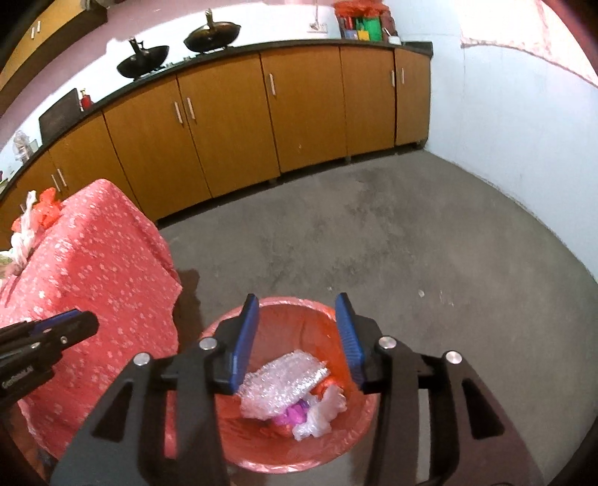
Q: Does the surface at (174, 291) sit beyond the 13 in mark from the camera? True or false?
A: True.
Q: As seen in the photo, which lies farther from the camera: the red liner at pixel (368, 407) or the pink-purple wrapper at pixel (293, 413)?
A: The pink-purple wrapper.
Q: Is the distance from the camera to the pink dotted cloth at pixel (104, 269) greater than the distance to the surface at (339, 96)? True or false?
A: False.
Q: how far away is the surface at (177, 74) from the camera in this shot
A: 67.3 cm.
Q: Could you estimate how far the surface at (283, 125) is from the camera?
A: 102.1 cm.
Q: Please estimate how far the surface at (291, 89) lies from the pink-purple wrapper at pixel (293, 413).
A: 119.3 cm.
